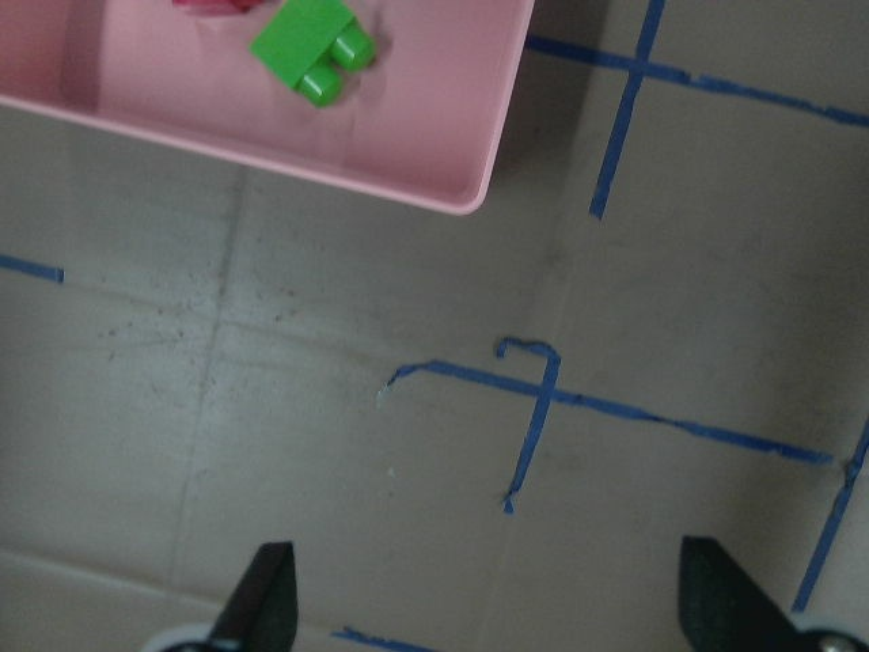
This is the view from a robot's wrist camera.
The picture puts the green block at (306, 41) at a depth of 399 mm.
The green block at (306, 41) is positioned to the gripper's left.
